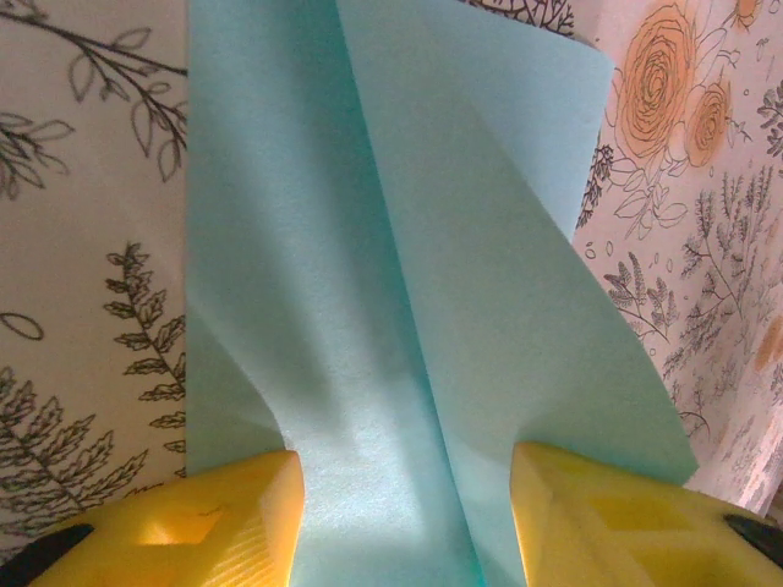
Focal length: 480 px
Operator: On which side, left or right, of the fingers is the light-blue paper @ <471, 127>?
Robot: Right
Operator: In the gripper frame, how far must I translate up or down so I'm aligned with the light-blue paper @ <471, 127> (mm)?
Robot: Up by 62mm
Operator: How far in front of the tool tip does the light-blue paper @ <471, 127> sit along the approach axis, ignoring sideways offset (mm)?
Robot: ~12mm
